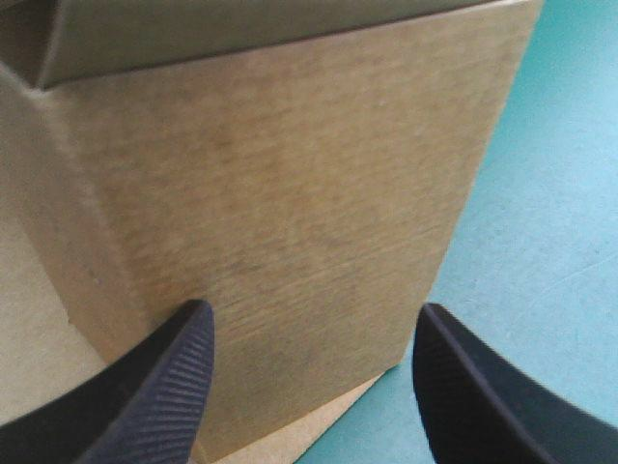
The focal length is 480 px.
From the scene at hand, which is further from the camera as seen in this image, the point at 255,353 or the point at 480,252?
the point at 480,252

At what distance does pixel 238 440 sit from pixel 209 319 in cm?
12.6

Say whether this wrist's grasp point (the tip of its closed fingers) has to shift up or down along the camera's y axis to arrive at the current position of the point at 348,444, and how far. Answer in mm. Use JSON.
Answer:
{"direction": "down", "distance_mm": 77}

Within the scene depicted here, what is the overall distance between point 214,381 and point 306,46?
118mm

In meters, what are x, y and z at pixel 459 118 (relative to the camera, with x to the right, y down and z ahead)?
(0.041, -0.024, 0.128)

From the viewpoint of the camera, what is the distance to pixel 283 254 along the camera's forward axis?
131 millimetres

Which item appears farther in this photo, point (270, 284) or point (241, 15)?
point (270, 284)

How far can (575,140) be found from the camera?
0.318m

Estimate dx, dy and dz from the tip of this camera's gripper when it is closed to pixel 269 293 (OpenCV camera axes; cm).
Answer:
(-1.3, -0.7, 1.9)

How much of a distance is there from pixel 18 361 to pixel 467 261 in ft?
0.818

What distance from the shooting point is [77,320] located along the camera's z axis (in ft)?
0.789

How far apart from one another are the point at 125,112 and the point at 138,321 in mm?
61

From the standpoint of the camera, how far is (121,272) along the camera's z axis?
107 mm

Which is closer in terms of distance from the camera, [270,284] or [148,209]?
[148,209]

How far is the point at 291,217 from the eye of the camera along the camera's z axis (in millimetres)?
122

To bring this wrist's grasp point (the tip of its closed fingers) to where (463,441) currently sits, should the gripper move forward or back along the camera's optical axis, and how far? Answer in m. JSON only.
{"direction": "back", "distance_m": 0.034}

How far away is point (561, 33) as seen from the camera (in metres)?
0.383

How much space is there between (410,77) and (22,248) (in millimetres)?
275

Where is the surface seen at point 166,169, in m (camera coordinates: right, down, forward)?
(-0.028, -0.008, 0.094)

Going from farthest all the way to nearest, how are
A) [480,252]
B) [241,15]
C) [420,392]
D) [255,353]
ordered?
[480,252], [255,353], [420,392], [241,15]

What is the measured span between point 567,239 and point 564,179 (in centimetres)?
4.5

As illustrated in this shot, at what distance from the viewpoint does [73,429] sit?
2.59 inches

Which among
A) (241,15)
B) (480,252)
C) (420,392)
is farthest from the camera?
(480,252)

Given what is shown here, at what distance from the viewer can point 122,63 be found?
7.9cm

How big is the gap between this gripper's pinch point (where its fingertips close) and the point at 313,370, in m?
0.083

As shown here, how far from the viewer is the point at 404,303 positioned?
0.645ft

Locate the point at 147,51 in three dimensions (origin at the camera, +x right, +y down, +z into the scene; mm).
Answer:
(-26, -26, 79)
